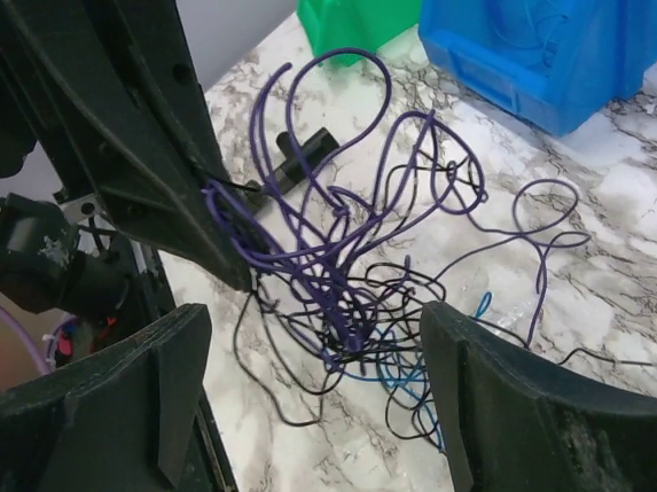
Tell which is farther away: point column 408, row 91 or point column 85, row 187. Point column 408, row 91.
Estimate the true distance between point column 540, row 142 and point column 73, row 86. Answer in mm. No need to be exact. 308 mm.
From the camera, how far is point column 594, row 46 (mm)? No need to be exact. 266 mm.
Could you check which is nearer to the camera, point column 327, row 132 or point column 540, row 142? Point column 540, row 142.
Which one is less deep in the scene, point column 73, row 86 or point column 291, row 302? Point column 73, row 86.
